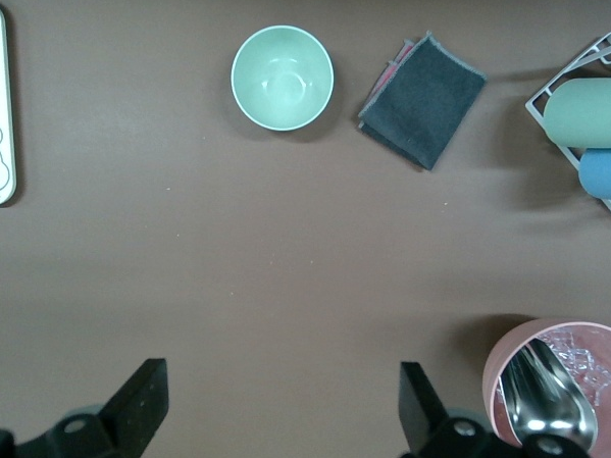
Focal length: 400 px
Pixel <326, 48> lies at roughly 50.9 centimetres from the camera.
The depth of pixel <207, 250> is 54.2 centimetres.
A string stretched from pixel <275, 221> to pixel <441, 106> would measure 26.2 centimetres.
